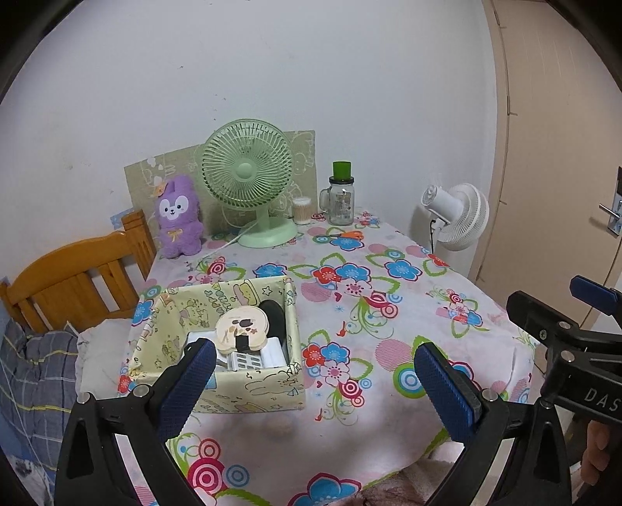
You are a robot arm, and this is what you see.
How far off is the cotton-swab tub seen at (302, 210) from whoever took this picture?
0.702 m
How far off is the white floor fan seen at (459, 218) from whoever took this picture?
0.781 m
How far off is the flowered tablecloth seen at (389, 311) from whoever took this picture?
0.395 m
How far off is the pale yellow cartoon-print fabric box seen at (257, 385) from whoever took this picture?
0.207 m
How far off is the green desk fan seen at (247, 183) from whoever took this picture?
0.472 m
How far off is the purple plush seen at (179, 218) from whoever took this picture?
0.550 m
